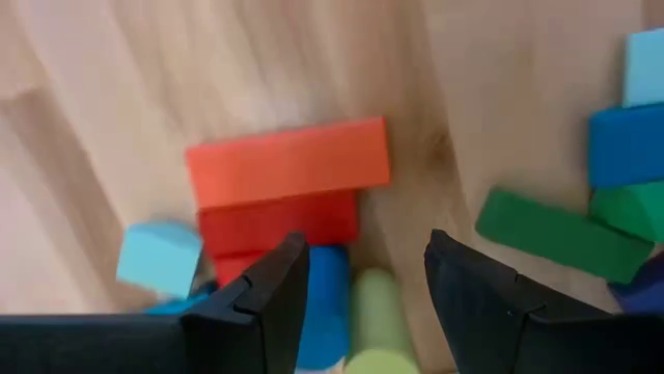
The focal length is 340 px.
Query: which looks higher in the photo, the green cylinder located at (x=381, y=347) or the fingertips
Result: the fingertips
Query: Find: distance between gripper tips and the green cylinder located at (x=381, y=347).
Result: 3.8 centimetres
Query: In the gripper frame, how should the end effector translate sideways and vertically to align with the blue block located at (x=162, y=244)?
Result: left 9.2 centimetres and down 2.3 centimetres
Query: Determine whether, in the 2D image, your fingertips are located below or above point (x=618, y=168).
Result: below
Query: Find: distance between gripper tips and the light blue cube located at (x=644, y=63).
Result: 13.4 centimetres
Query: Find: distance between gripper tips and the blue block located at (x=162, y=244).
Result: 10.4 centimetres
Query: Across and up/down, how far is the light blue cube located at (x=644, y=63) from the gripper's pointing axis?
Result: right 11.3 centimetres and up 5.7 centimetres
